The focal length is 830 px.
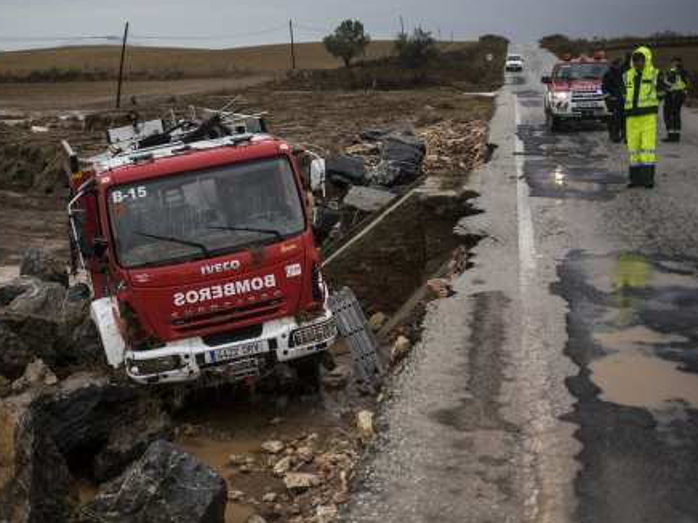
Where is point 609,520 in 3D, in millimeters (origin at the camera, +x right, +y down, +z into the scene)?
(1169, 1170, 3803)

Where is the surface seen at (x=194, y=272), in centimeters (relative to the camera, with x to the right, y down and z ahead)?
(-139, 10, 737)

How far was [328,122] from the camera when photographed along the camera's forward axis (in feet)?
93.0

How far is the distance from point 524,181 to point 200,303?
710 cm

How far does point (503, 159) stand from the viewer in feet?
51.2

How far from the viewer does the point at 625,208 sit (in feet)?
35.2

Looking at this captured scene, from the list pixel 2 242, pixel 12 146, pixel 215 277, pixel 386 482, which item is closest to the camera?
pixel 386 482

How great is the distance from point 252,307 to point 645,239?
436 centimetres

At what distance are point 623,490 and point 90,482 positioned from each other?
4401 mm

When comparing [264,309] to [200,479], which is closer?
[200,479]

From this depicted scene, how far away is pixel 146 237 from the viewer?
24.7 feet

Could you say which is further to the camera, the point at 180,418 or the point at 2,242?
the point at 2,242

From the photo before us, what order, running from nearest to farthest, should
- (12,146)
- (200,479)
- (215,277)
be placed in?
(200,479) → (215,277) → (12,146)

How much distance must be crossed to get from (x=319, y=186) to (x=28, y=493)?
445 centimetres

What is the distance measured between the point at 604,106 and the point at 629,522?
18.0 metres

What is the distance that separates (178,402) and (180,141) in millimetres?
2958

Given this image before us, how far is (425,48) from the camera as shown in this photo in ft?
209

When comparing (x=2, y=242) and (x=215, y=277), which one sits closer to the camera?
(x=215, y=277)

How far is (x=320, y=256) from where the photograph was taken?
1214cm

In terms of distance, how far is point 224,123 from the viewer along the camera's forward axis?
10.4 metres

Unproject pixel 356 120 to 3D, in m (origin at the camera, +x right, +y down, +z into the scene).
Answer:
(0.22, -4.77, 28.47)

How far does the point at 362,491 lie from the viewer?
4.24 metres

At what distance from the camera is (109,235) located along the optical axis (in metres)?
7.52
